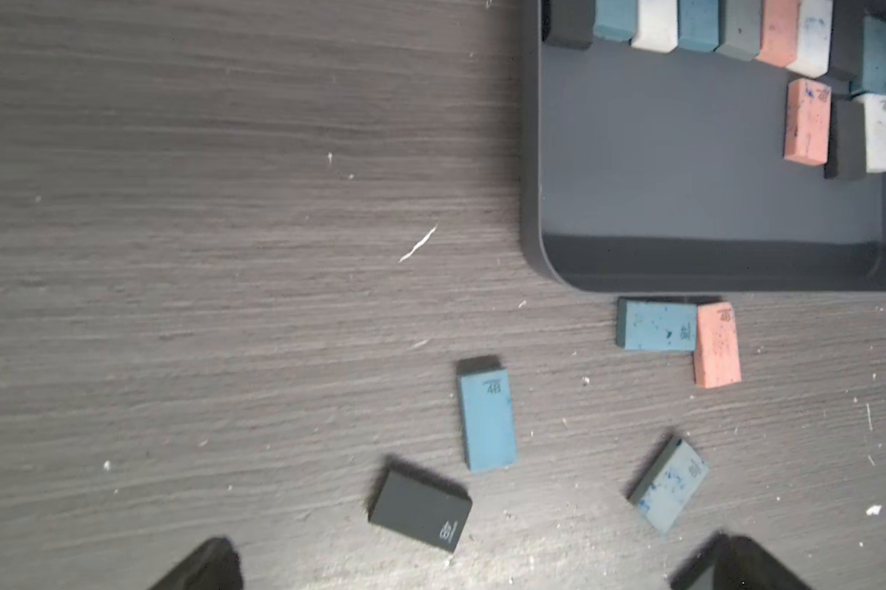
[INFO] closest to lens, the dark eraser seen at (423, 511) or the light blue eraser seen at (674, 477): the dark eraser
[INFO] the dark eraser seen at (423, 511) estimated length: 1.7 in
